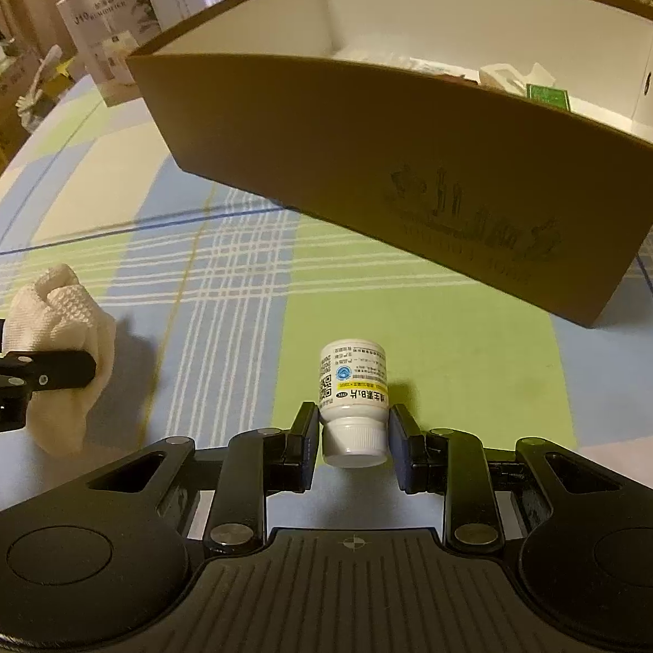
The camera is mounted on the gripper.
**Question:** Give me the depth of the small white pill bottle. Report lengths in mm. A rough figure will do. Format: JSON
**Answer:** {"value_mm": 142}

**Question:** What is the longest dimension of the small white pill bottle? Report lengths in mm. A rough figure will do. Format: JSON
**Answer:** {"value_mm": 45}

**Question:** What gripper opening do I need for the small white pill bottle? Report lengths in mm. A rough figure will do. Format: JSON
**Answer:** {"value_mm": 23}

